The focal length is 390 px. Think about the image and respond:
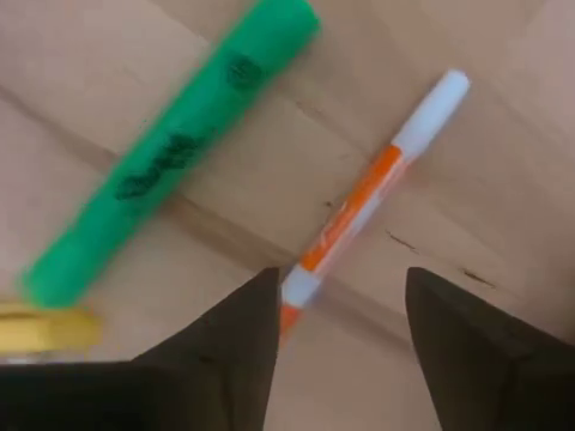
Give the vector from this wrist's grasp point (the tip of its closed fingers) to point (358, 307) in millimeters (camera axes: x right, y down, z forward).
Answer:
(9, 15, 33)

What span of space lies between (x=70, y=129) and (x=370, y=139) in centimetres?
9.4

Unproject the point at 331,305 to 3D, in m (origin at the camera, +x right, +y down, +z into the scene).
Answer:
(0.016, 0.033, 0.141)

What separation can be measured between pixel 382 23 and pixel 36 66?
104mm

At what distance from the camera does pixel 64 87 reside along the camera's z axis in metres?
0.120

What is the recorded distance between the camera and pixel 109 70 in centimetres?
11.9

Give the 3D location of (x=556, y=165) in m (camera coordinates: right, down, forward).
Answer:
(0.093, -0.017, 0.128)

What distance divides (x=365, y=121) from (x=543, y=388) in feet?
0.298

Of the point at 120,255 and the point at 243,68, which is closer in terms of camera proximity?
the point at 243,68

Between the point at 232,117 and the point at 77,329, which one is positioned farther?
the point at 77,329

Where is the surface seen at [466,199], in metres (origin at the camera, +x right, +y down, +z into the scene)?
(0.062, -0.006, 0.131)

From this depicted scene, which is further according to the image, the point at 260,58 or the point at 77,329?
the point at 77,329

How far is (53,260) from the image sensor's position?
119 millimetres

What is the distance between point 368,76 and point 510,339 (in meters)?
0.087

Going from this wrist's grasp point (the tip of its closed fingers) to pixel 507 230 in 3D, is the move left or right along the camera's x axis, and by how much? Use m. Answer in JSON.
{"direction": "right", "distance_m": 0.062}

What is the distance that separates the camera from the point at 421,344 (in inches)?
3.65

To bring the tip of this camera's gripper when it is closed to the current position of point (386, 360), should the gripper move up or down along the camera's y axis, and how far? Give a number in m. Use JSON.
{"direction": "down", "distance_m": 0.037}

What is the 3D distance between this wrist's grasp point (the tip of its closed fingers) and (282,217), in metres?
0.035

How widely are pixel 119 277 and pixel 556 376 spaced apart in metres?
0.128

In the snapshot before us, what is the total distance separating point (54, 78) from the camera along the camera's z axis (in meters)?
0.120

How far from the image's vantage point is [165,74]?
119 millimetres

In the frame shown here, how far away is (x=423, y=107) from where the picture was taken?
121 mm

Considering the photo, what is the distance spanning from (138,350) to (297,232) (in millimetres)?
73

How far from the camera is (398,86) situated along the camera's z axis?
12.1 cm

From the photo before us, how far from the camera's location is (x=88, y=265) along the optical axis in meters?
0.120
